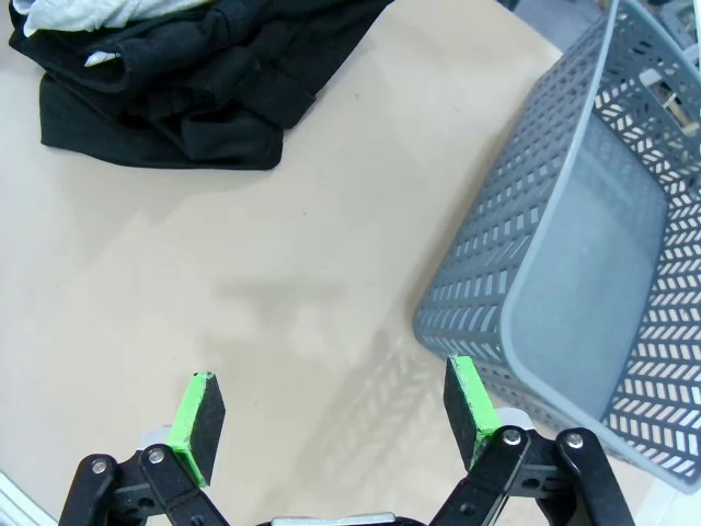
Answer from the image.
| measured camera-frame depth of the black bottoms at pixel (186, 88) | 198 millimetres. |
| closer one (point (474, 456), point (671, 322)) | Point (474, 456). |
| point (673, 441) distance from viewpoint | 202 millimetres. |
